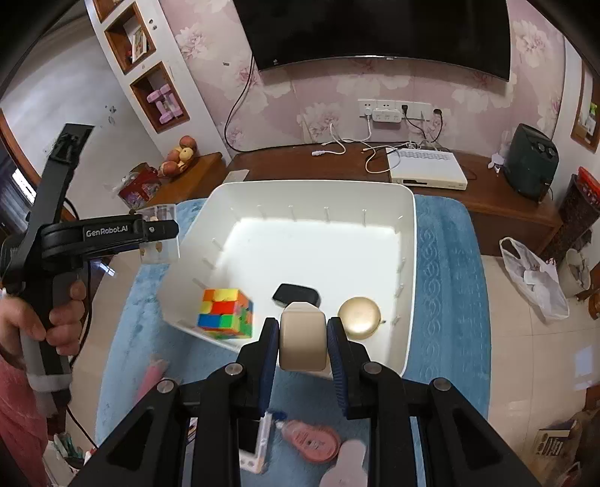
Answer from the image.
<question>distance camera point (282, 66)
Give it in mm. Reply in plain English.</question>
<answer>The camera is separated from point (282, 66) by 689 mm.</answer>
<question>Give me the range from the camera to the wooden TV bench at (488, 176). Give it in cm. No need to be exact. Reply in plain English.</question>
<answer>The wooden TV bench at (488, 176) has a depth from the camera of 73 cm.</answer>
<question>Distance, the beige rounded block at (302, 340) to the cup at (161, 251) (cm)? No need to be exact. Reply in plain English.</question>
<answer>The segment joining the beige rounded block at (302, 340) and the cup at (161, 251) has a length of 17 cm.</answer>
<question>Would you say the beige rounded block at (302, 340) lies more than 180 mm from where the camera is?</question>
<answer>No</answer>
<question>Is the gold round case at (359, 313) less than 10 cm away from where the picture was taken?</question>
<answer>No</answer>
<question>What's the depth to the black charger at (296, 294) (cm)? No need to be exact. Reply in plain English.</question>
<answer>The black charger at (296, 294) has a depth from the camera of 29 cm.</answer>
